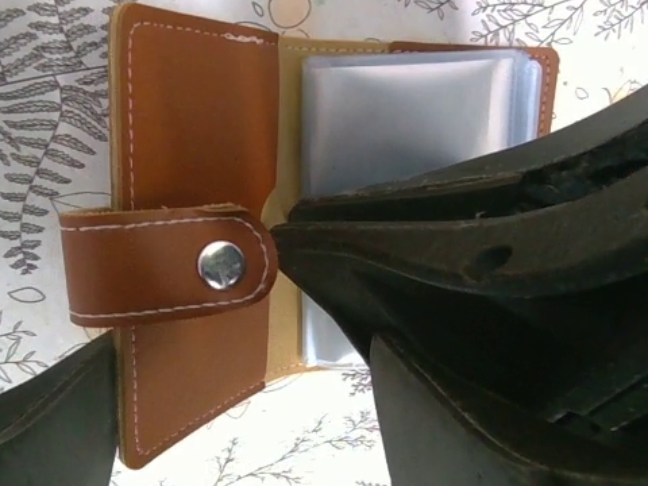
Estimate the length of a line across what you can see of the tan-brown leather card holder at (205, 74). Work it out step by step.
Actual size ≈ 11.3 cm
Edge pixels: (189, 432), (291, 37)
Size in the image = √((291 − 189)² + (432 − 37)²) = 408 px
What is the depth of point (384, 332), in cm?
14.3
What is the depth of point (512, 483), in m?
0.069
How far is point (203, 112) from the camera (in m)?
0.132
